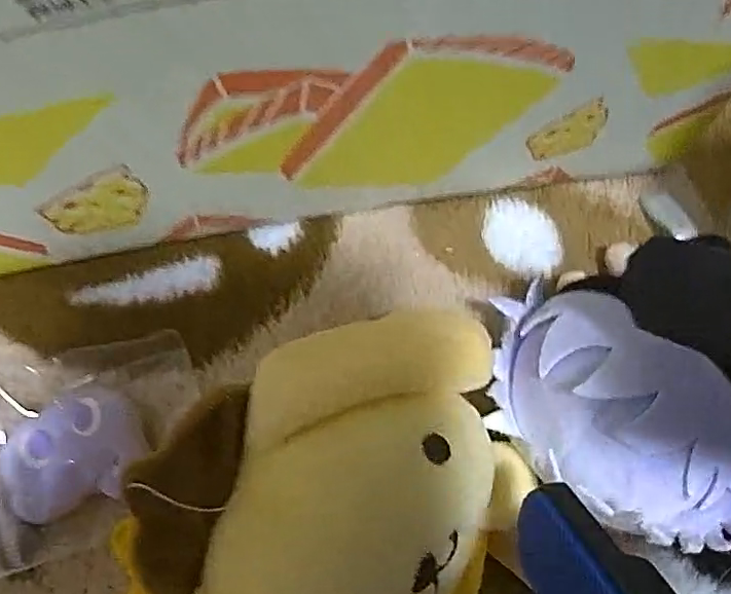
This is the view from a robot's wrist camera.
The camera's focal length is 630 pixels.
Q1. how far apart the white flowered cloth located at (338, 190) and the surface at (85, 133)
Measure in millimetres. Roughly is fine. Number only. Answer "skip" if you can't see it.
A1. skip

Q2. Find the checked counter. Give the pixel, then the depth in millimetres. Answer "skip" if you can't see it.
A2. skip

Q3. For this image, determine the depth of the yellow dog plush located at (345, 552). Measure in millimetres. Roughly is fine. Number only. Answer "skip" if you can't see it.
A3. 105

